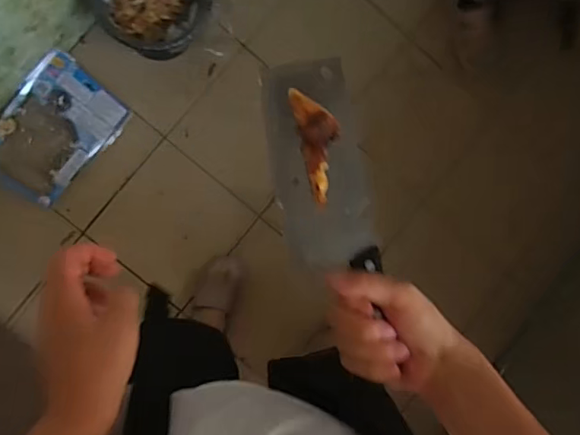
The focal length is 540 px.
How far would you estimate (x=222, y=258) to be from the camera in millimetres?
1240

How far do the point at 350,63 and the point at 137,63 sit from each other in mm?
511

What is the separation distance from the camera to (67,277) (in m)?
0.38

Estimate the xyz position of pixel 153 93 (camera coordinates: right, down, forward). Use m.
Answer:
(-0.322, -0.290, 1.250)

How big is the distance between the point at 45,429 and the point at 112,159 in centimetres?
97.8

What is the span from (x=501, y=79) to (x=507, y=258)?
1.434 ft

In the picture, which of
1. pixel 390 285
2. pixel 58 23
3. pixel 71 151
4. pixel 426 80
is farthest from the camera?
pixel 426 80

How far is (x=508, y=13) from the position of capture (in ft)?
4.15

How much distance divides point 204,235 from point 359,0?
674 millimetres

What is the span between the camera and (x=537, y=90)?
1.31 m

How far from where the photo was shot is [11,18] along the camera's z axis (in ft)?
3.10

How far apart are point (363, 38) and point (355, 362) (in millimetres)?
1047

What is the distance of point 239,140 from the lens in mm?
1276

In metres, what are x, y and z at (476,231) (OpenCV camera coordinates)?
(0.471, 0.036, 1.369)

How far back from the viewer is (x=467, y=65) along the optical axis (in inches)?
51.97

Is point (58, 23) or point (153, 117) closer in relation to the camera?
point (58, 23)

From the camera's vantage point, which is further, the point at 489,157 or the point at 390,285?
the point at 489,157

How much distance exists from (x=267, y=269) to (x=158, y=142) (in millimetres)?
396

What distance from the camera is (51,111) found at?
3.864ft

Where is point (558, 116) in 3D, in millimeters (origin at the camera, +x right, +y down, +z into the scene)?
(643, -241, 1309)

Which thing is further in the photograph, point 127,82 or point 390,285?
point 127,82

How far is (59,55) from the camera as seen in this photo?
1.18 meters

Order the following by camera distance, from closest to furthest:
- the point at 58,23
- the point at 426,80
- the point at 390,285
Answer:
the point at 390,285 < the point at 58,23 < the point at 426,80
